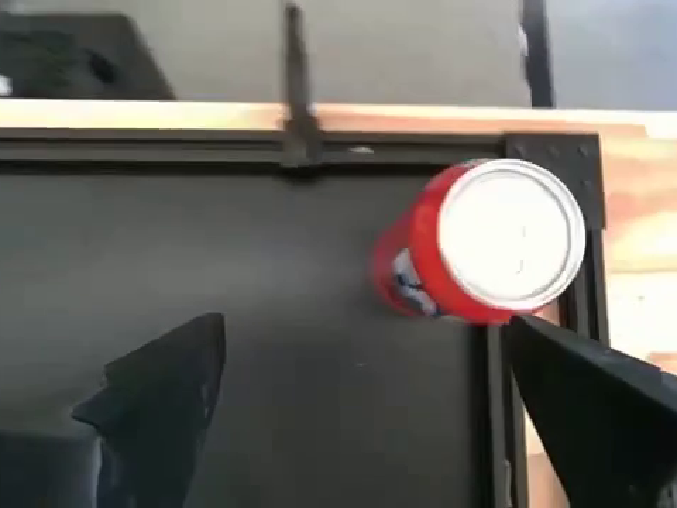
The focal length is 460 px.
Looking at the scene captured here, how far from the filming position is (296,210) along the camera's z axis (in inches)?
11.03

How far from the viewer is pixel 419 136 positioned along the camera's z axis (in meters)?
0.27

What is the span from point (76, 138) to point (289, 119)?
12.5 cm

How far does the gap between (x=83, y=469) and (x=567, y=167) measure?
291mm

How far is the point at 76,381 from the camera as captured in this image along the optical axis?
25.7 centimetres

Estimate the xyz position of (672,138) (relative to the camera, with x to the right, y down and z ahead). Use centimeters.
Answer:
(22.0, -7.6, 30.7)

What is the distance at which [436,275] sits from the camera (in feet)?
0.53

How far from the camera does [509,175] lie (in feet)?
0.54

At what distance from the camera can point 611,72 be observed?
32.1 cm

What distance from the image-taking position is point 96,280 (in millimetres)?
265

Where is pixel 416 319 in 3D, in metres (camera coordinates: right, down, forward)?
(0.047, 0.039, 0.276)

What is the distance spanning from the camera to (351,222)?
11.09 inches

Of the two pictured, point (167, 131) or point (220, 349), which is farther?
point (167, 131)

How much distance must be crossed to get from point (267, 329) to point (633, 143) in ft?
0.87

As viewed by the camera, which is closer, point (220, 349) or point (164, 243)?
point (220, 349)

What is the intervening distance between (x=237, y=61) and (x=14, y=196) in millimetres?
161

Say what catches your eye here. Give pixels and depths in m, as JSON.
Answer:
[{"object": "red can", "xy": [485, 243], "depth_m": 0.159}]
